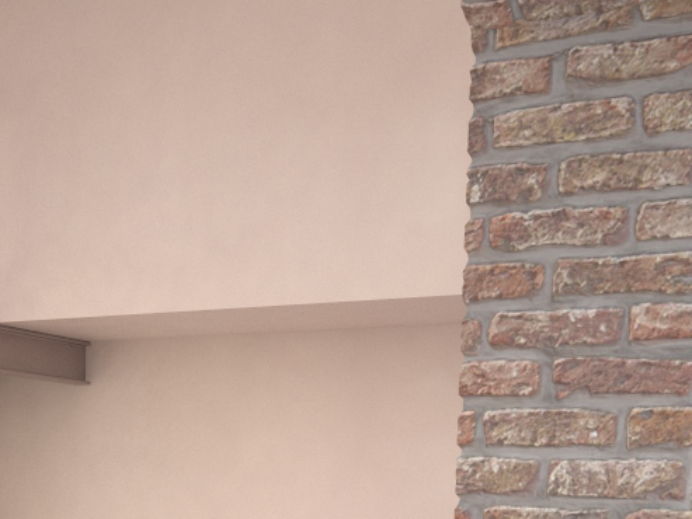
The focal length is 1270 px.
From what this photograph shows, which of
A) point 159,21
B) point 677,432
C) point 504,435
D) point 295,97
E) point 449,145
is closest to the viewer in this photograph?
point 677,432

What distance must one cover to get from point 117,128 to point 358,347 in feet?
4.36

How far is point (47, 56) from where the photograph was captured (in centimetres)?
585

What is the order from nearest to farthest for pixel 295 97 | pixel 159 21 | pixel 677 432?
1. pixel 677 432
2. pixel 295 97
3. pixel 159 21

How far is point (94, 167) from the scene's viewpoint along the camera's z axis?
18.5 feet

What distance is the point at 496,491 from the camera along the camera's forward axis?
2.08 meters

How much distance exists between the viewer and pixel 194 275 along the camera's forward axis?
531 cm

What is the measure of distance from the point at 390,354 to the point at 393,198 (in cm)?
89

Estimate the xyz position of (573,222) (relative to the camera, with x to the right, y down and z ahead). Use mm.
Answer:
(357, -53, 2106)

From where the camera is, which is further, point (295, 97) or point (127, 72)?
point (127, 72)

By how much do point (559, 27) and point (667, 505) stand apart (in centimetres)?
76

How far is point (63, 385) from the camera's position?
6430 millimetres

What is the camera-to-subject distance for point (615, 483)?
1.99 meters

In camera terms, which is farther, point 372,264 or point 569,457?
point 372,264

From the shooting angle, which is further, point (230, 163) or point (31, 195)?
point (31, 195)

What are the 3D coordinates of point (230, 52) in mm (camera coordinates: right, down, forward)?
(-446, -760, 5389)

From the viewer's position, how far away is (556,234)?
212 centimetres

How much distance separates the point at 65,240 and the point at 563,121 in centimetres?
383

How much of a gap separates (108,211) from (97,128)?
0.34 meters

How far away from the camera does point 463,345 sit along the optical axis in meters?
2.16

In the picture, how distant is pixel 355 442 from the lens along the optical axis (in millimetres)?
5598

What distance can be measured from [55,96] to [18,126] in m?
0.23

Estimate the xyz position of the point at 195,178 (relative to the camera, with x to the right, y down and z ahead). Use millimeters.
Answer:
(-597, -299, 5381)
